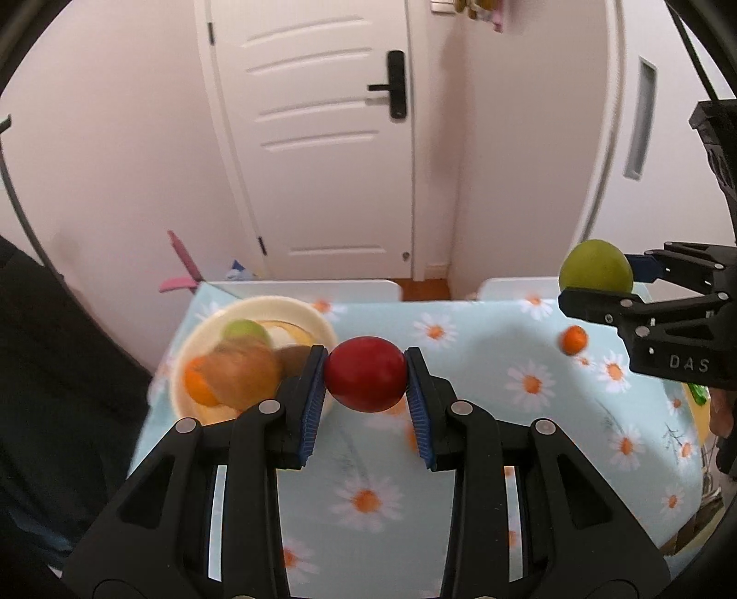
From the viewpoint of this photo, pixel [339, 493] is 0.196 m away.
The distance from pixel [598, 391] to pixel [586, 256] is 0.213 m.
Measured point to point, pixel [240, 289] and pixel [224, 242] are 0.900 m apart.
Checking pixel [391, 355] against pixel [586, 256], the farther from the camera turns out to be pixel [586, 256].
